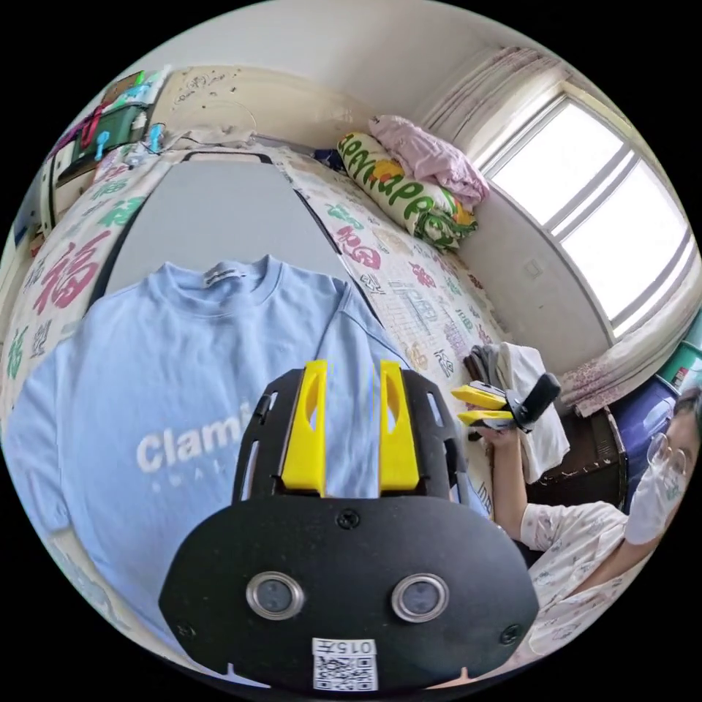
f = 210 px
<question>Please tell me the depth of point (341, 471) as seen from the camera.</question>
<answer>0.289 m.</answer>
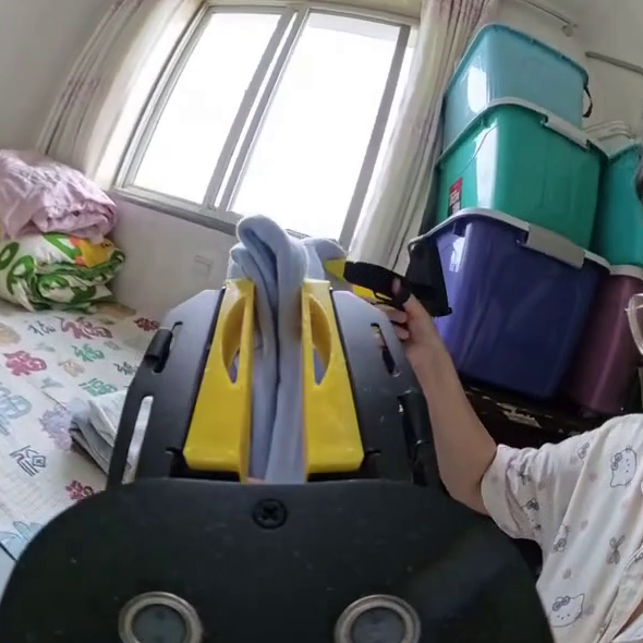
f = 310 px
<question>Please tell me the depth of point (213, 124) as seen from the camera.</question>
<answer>1.905 m.</answer>
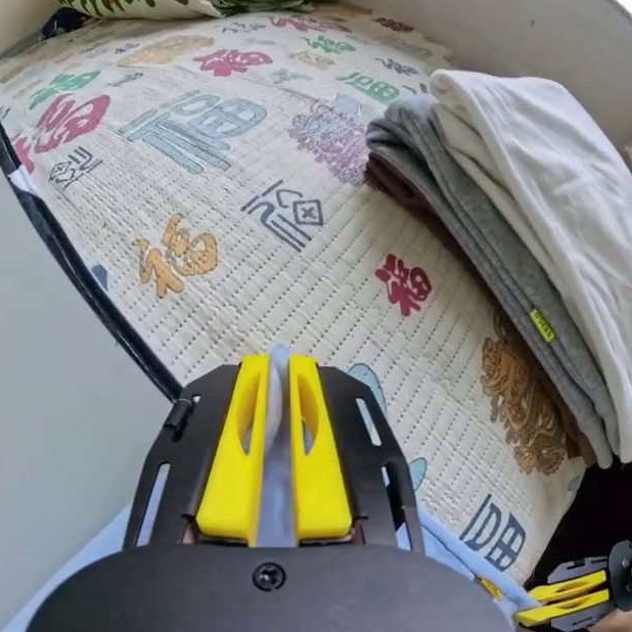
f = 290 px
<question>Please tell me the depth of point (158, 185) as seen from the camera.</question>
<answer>0.316 m.</answer>
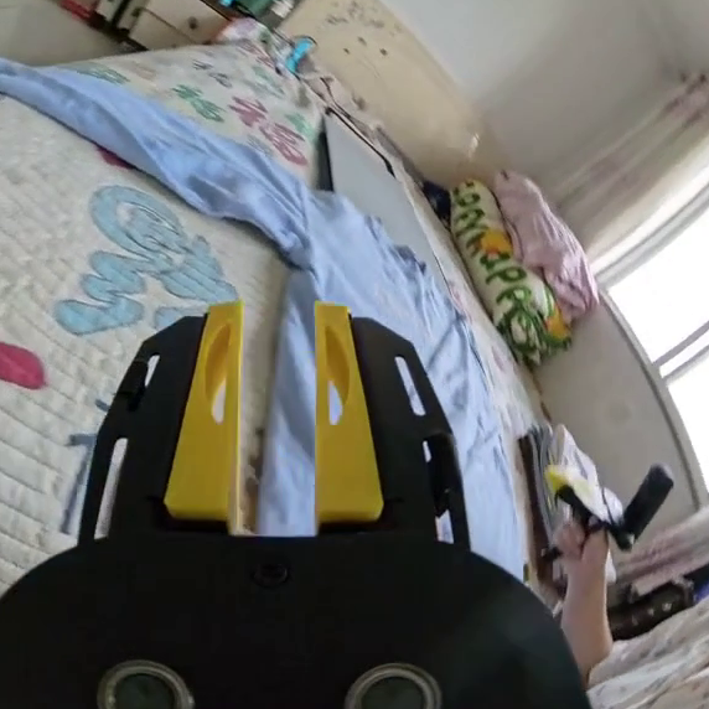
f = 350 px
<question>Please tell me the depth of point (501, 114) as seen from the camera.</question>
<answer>2.491 m.</answer>
